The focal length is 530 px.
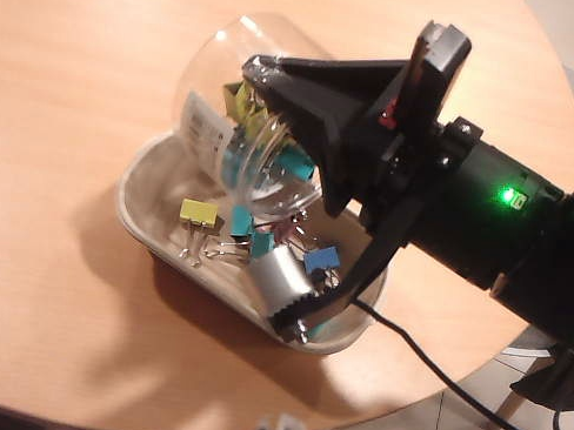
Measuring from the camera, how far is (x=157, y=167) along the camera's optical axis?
37.3cm

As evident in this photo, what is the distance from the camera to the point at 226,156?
0.274 meters

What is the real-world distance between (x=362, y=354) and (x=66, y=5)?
38.2 centimetres

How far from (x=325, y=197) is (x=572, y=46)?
2.135 metres

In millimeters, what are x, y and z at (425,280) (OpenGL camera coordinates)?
(113, -53, -427)

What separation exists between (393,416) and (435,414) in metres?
0.100

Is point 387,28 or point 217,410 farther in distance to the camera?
point 387,28

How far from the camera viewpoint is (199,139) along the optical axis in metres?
0.282

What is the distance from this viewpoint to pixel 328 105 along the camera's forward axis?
0.242 meters

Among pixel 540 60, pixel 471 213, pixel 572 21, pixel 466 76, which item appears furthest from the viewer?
pixel 572 21

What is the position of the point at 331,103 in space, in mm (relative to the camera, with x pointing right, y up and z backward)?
(20, 50, -243)

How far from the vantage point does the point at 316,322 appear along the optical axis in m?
0.208

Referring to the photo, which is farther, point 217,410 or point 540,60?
point 540,60

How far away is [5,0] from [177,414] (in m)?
0.365

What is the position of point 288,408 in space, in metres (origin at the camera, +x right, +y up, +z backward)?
(0.001, -0.127, -0.349)

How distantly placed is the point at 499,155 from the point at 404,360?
208mm

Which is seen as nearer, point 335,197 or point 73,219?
point 335,197

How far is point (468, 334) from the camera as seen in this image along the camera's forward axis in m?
0.411

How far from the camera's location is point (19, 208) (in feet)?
1.227

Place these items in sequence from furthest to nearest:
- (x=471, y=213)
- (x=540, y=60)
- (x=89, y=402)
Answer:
(x=540, y=60)
(x=89, y=402)
(x=471, y=213)

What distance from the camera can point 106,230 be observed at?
1.249 ft

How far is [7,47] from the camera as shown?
0.438m

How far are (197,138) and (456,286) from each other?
25.9 cm
